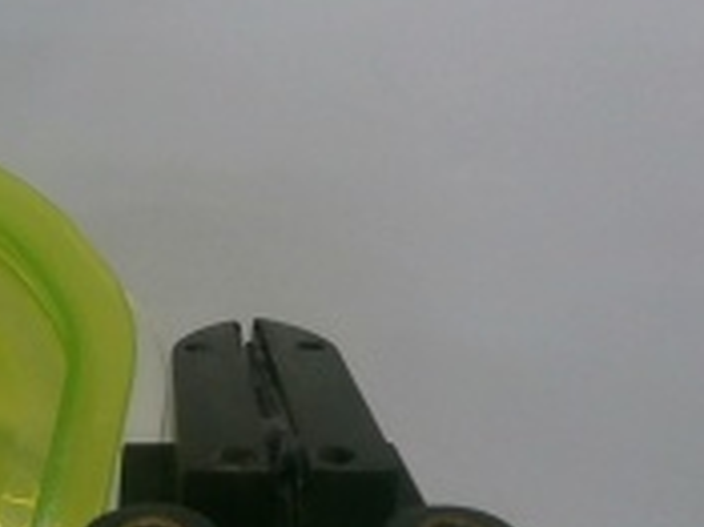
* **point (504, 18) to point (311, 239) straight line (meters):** 0.08
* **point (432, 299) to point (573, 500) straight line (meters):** 0.05
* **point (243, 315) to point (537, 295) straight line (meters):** 0.06
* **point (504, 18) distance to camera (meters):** 0.23
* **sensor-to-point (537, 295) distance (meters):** 0.19
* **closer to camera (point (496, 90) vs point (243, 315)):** point (243, 315)
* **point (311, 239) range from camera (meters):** 0.19
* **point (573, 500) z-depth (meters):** 0.16
